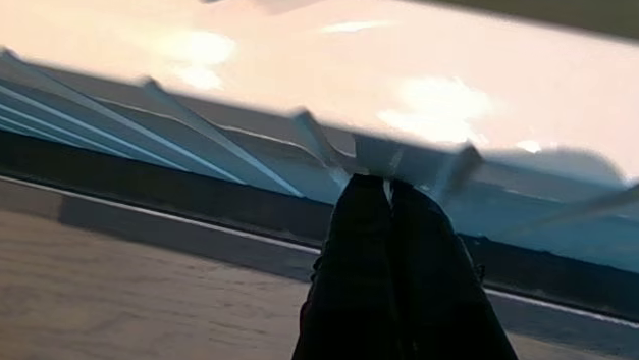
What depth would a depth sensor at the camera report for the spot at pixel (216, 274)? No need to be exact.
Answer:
The spot at pixel (216, 274) sits about 514 millimeters away.
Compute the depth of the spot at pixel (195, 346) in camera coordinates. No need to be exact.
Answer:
Its depth is about 509 millimeters.
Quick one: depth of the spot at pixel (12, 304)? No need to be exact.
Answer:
Its depth is about 530 millimeters.
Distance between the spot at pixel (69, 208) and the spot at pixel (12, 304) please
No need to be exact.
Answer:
Best guess: 92 millimeters.
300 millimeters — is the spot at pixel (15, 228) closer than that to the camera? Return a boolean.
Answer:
false
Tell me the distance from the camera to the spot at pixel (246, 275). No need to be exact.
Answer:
The depth is 511 millimeters.
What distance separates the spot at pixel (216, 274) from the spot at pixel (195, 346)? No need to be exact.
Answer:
roughly 59 millimeters
